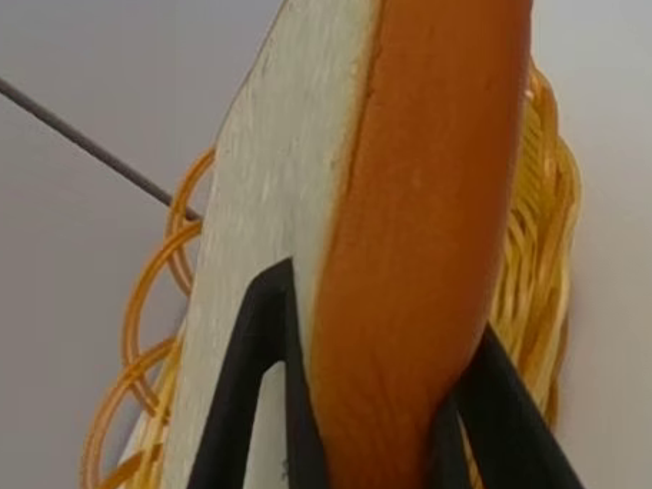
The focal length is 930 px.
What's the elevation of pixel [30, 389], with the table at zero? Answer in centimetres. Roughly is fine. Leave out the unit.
5

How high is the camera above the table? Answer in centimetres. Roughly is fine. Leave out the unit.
20

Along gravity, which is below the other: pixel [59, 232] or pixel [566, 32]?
pixel [566, 32]

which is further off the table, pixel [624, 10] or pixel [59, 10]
pixel [59, 10]

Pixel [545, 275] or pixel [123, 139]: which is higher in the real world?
pixel [123, 139]

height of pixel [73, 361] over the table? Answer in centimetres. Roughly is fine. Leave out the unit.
4

